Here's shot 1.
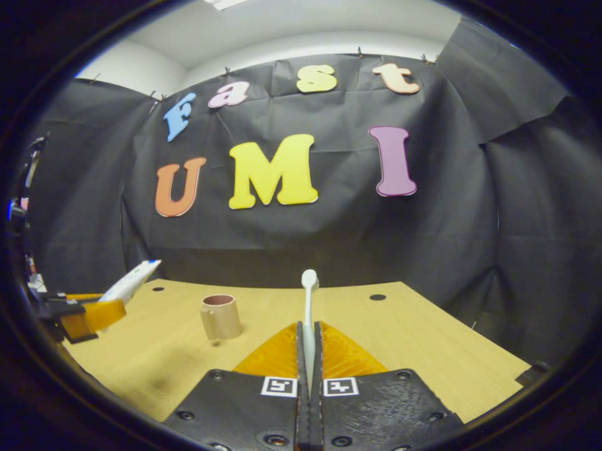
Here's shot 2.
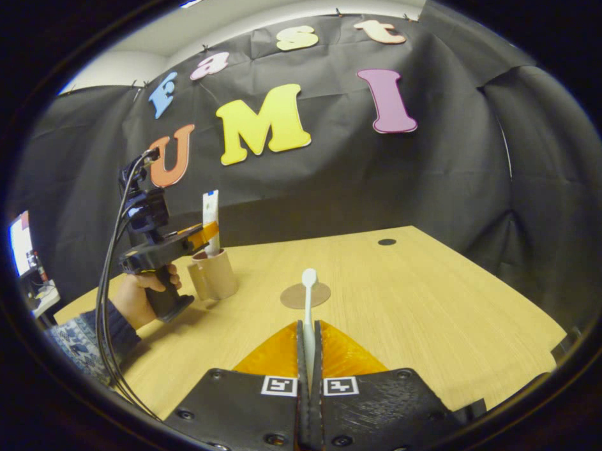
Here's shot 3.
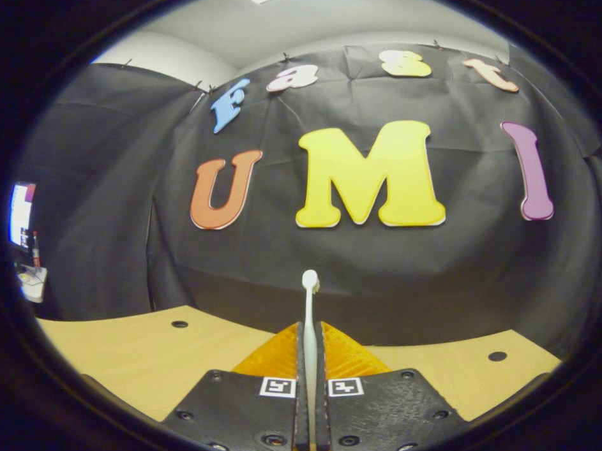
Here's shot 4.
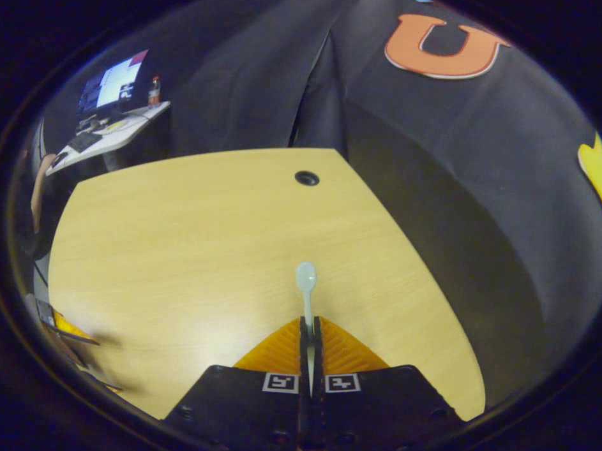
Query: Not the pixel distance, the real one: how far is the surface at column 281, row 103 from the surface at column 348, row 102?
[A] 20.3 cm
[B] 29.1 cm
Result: [B] 29.1 cm
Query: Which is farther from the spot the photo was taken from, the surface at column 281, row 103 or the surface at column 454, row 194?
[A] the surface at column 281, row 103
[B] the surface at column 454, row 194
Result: [A] the surface at column 281, row 103
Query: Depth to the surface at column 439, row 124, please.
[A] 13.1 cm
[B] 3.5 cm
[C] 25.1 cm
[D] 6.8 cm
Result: [C] 25.1 cm
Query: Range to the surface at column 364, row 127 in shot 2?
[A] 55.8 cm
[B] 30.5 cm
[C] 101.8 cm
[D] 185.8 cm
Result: [A] 55.8 cm
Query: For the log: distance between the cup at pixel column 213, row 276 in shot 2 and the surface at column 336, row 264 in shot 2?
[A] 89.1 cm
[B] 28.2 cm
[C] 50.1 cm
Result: [B] 28.2 cm
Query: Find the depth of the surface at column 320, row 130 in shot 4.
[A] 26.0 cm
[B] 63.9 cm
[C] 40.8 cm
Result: [B] 63.9 cm
